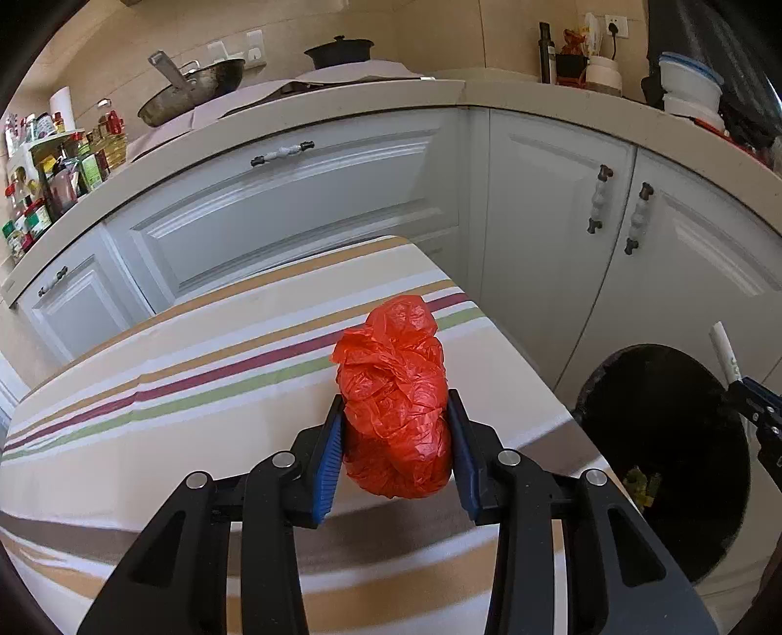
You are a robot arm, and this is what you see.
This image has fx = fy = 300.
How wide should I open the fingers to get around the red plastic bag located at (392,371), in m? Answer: ~0.04 m
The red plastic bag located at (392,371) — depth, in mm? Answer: ~104 mm
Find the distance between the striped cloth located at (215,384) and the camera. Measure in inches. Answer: ~7 in
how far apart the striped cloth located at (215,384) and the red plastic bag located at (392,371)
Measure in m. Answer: ~0.16 m
